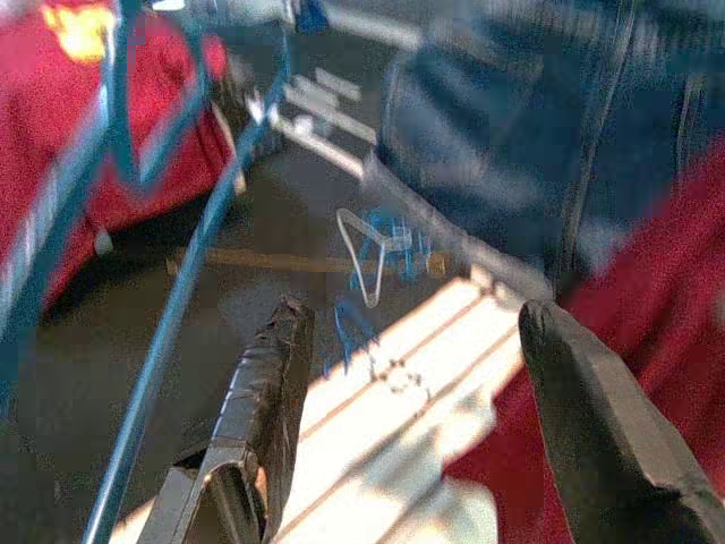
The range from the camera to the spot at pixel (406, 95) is 38 cm.
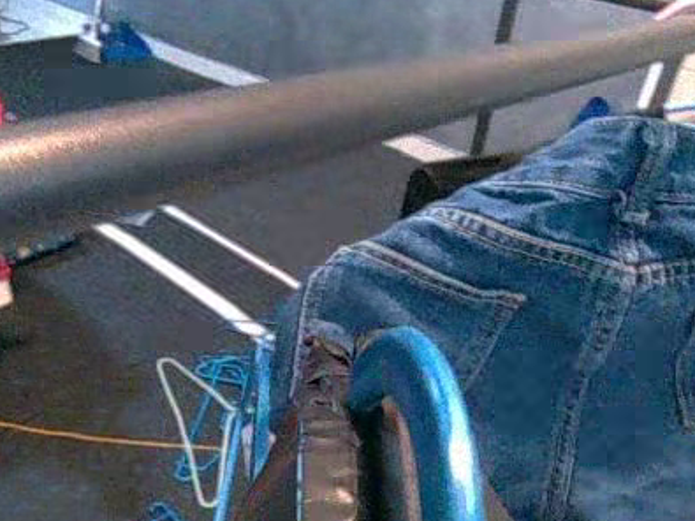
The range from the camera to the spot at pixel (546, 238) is 38 cm.
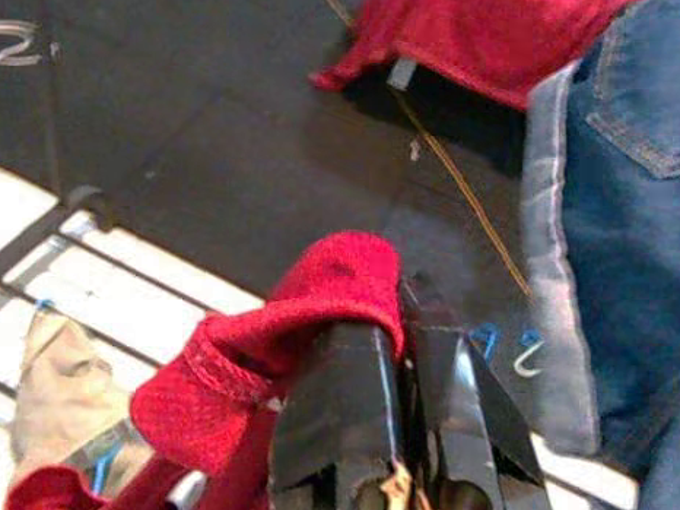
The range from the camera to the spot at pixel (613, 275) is 28 cm.
